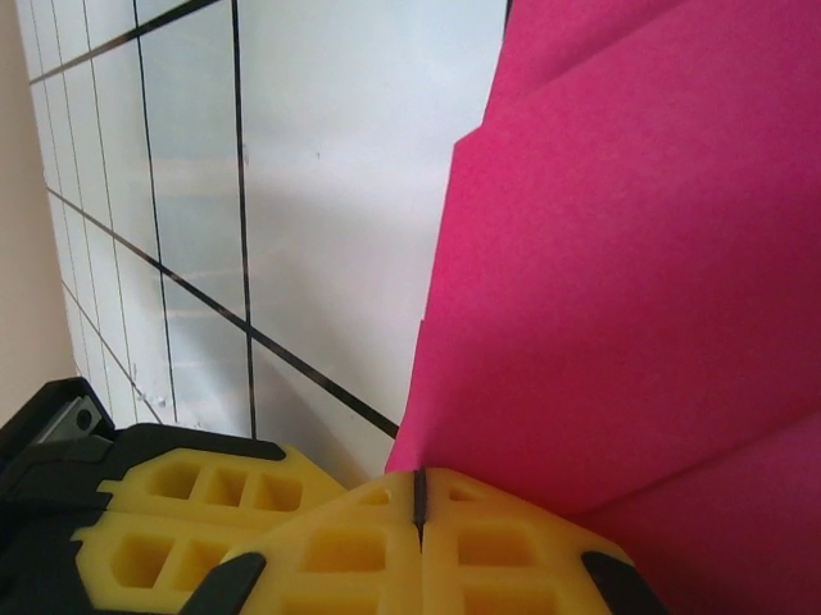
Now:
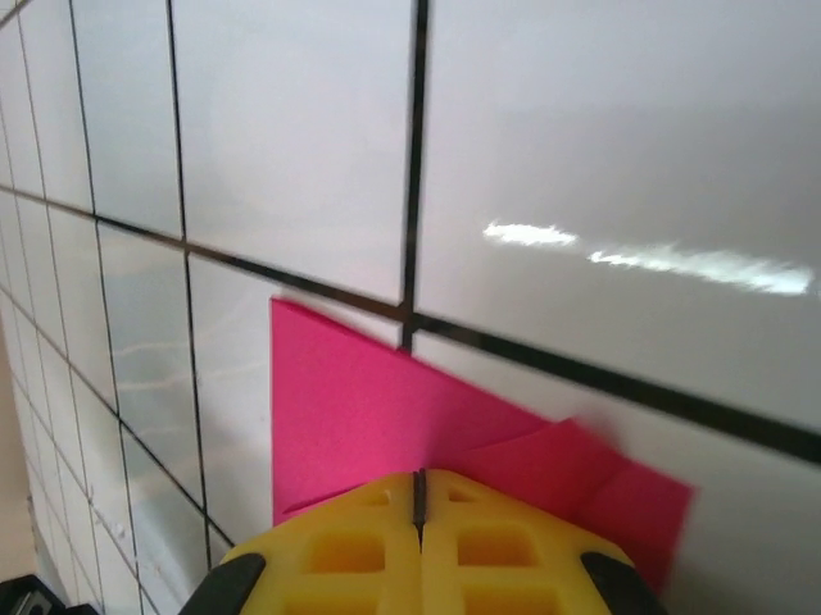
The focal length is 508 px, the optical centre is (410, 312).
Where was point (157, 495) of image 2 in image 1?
[197, 337]
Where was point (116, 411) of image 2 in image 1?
[157, 261]
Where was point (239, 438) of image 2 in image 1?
[290, 204]
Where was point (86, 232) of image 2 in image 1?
[129, 59]
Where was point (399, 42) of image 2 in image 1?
out of view
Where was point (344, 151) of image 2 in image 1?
out of view
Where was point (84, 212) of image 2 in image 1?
[126, 35]
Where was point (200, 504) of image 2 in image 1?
[243, 319]
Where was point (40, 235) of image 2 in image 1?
[86, 100]
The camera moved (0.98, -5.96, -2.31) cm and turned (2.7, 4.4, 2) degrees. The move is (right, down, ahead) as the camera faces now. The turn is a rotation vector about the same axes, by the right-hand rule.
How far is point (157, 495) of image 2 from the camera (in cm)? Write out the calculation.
In image 1: (197, 337)
Lens distortion: small
With the camera's turn undone = (197, 337) rotated by (-2.7, -4.4, -2) degrees = (150, 371)
Parallax in y = 371 − 495 = -124 px
Pixels from centre = 371 − 312 = 59 px
Depth = (focal length × move down − pixels from centre × move ahead) / parallax = (508 × (-5.96) − 59 × (-2.31)) / (-124) = (-3027.68 − (-136.29)) / (-124) = -2891.39 / (-124) = 23.3 cm
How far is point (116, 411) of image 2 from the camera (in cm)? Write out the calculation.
In image 1: (157, 261)
Lens distortion: small
With the camera's turn undone = (157, 261) rotated by (-2.7, -4.4, -2) degrees = (106, 293)
Parallax in y = 293 − 411 = -118 px
Pixels from centre = 293 − 312 = -19 px
Depth = (focal length × move down − pixels from centre × move ahead) / parallax = (508 × (-5.96) − (-19) × (-2.31)) / (-118) = (-3027.68 − 43.89) / (-118) = -3071.57 / (-118) = 26.0 cm
